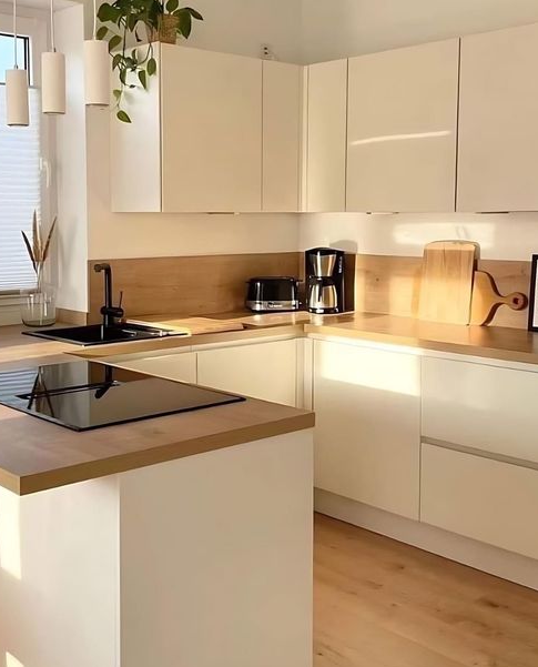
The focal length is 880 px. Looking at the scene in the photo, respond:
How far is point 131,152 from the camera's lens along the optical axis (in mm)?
3696

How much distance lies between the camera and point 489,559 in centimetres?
340

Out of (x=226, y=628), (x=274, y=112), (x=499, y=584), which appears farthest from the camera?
(x=274, y=112)

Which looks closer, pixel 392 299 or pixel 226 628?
pixel 226 628

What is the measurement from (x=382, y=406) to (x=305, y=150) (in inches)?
52.5

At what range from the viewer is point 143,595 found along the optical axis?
71.8 inches

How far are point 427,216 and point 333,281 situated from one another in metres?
0.53

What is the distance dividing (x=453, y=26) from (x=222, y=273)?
156cm

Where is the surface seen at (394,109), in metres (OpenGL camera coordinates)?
(0.54, 0.96, -3.75)

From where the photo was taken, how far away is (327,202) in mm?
4082

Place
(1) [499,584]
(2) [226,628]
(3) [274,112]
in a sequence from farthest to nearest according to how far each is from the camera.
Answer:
(3) [274,112] → (1) [499,584] → (2) [226,628]

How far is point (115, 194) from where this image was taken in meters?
3.79

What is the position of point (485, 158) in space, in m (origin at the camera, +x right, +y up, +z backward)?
(0.85, 0.69, -3.46)

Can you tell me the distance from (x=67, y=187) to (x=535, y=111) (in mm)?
1970

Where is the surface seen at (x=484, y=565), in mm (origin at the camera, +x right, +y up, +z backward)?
(813, -877, -3424)

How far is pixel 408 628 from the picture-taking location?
295 cm

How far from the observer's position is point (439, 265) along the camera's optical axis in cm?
394

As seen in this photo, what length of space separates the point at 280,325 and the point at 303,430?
165 cm

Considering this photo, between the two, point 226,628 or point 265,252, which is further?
point 265,252

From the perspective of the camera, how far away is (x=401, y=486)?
3552 millimetres

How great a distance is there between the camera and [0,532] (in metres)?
2.16

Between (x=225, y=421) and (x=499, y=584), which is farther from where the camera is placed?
(x=499, y=584)

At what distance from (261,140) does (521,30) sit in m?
1.23
